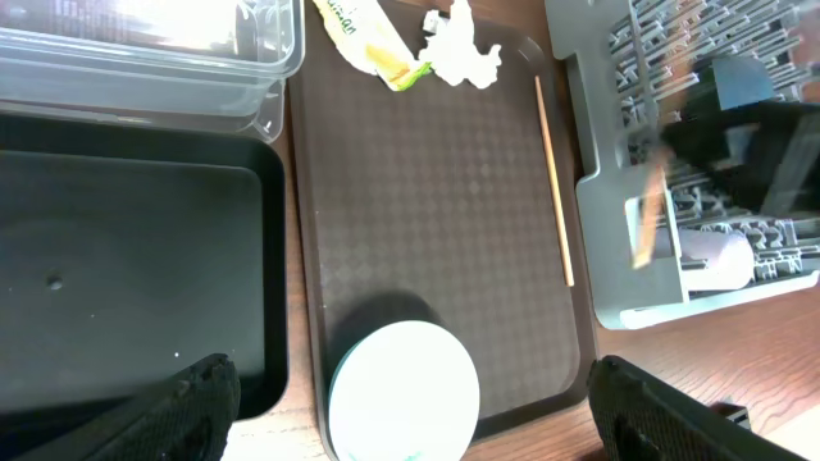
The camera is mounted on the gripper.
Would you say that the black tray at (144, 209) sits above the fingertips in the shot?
yes

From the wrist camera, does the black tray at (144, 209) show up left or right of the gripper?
left

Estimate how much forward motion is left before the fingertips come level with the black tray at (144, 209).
around 0.188 metres

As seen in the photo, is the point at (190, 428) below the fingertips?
yes

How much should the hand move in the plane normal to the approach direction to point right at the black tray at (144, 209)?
0.184 metres to the left, 0.039 metres down

